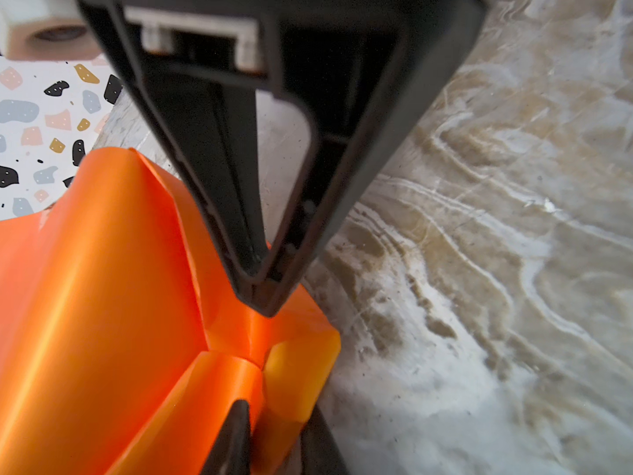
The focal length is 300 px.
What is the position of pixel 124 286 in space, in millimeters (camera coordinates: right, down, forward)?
(-61, 15, 86)

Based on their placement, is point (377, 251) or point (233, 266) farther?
point (377, 251)

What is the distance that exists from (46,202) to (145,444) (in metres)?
0.546

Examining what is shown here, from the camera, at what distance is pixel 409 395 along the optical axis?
0.100m

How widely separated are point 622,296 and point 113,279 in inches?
5.61

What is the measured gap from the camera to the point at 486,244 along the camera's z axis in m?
0.110

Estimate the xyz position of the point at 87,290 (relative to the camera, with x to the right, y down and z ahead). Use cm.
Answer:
(-6.7, 1.4, 7.8)

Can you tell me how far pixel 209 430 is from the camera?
0.100 meters

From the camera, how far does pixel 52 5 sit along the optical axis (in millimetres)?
74

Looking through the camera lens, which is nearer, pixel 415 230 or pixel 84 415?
pixel 84 415

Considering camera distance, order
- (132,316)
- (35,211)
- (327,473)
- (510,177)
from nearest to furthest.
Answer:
(327,473) < (132,316) < (510,177) < (35,211)

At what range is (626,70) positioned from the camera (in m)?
0.116

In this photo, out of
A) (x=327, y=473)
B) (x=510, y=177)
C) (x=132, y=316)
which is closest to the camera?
(x=327, y=473)

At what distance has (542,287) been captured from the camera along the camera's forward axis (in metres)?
0.098

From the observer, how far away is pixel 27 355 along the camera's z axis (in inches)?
2.71

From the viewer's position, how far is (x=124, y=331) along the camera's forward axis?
0.276 ft

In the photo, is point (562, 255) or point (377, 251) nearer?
point (562, 255)

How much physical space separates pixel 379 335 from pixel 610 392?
0.189 feet

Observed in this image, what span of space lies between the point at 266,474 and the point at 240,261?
0.069m

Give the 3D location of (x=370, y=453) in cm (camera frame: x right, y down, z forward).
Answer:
(1.7, 6.6, 9.7)

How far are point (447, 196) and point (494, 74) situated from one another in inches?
2.25

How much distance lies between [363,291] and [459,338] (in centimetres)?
3.6

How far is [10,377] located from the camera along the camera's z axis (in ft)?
0.221
